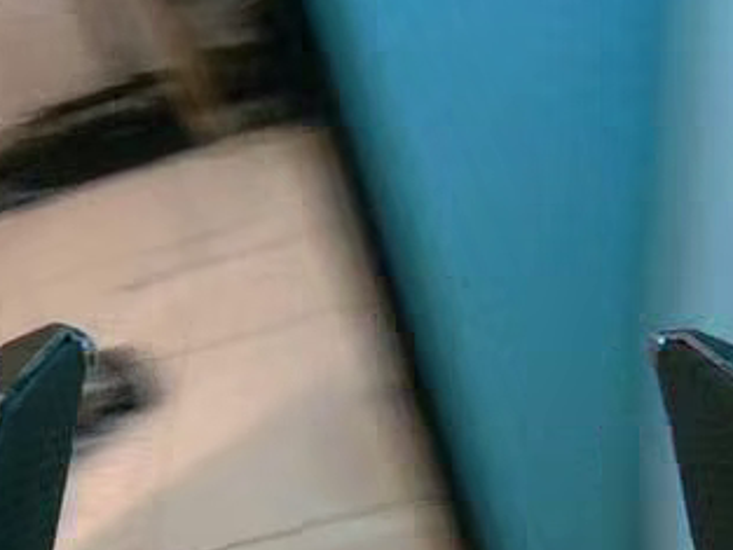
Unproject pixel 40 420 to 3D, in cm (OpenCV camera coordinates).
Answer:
(-3.2, 1.4, 9.2)

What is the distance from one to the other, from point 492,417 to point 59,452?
0.422m

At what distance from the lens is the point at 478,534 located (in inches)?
22.07

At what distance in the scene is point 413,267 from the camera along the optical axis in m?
0.475

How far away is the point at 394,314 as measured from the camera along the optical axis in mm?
501

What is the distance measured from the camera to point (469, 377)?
499 millimetres

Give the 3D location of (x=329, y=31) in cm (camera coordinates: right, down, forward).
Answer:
(-1.7, -10.8, 42.2)

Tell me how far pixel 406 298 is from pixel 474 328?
0.037m

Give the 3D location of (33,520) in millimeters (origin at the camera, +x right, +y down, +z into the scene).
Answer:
(-31, 23, 89)

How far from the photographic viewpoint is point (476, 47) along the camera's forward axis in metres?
0.419

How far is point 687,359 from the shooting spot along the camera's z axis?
10.9 centimetres

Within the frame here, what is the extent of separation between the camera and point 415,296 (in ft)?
1.592

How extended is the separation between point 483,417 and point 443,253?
9.8 cm

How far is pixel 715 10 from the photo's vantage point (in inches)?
15.19

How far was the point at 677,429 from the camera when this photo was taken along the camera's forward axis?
111 mm

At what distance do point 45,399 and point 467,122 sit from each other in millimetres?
358
